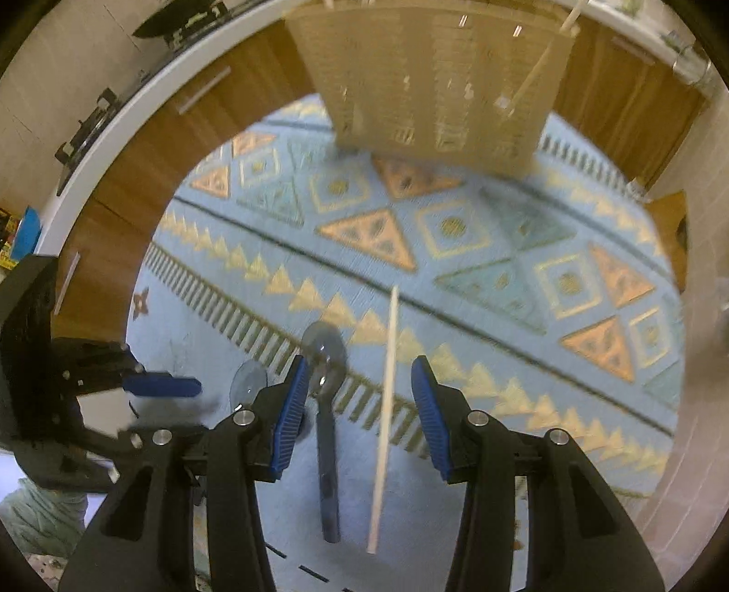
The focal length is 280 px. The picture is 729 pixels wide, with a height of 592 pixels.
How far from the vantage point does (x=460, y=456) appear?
0.221 ft

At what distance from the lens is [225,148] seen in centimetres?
29.2

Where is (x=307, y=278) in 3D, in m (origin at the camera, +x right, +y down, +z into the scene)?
(-0.044, -0.013, 0.216)

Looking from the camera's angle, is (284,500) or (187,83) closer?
(284,500)

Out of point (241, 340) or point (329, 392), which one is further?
point (241, 340)

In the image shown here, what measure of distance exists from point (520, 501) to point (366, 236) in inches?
9.16

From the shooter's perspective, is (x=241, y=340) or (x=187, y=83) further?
(x=187, y=83)

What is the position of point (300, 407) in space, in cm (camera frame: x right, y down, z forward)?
(-2.4, 4.2, 10.0)

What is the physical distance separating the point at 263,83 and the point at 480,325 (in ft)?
2.26

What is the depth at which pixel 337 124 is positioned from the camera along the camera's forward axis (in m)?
0.22

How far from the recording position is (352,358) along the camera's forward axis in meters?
0.19

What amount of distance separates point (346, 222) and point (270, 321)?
9.9cm

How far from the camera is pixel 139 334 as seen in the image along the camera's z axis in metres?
0.24

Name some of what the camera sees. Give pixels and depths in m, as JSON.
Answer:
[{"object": "wicker basket", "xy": [432, 85], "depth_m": 0.148}, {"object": "grey spoon", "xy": [324, 361], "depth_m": 0.195}, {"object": "chopstick", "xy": [386, 402], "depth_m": 0.176}]

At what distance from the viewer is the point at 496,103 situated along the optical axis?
143 millimetres

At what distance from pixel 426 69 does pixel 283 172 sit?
0.560 ft

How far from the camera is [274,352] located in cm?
20.4

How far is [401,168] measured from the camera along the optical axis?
0.23 metres
